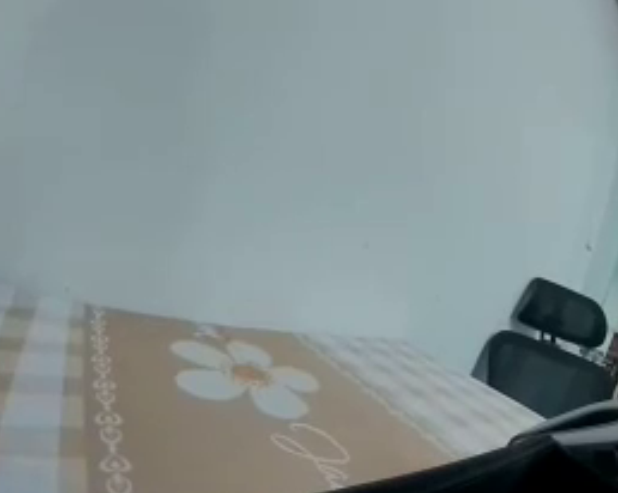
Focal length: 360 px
From the camera, how far is the spot at [513, 53] in cm? Reply in plain English.
That's 85.6 centimetres.
Compute the depth of the spot at [386, 8] in camera coordinates. Give it in cm. Reply in plain English.
61.1 centimetres, roughly.
I'm trying to tell which is farther from the camera, the spot at [233, 211] or the spot at [25, 92]. Reply in plain English.
The spot at [233, 211] is the more distant one.
From where this photo was taken, how far away is the spot at [216, 238] in cm? Reply in plain English.
Its depth is about 51.2 centimetres.
Camera-to-spot at [92, 39] range in cm? Reply in plain English.
37.8 centimetres, roughly.
